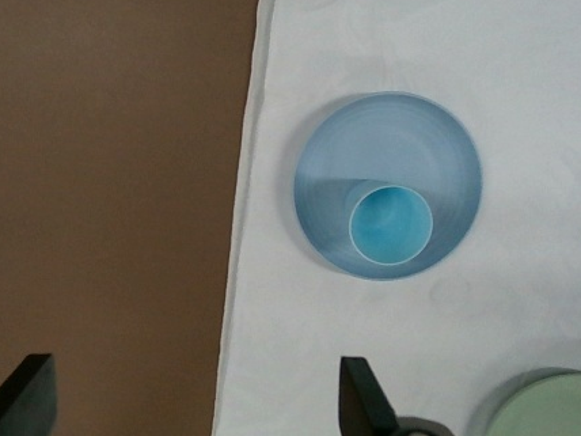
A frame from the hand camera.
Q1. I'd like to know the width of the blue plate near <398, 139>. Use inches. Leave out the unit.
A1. 7.8

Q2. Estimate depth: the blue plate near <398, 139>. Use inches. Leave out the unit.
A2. 21.8

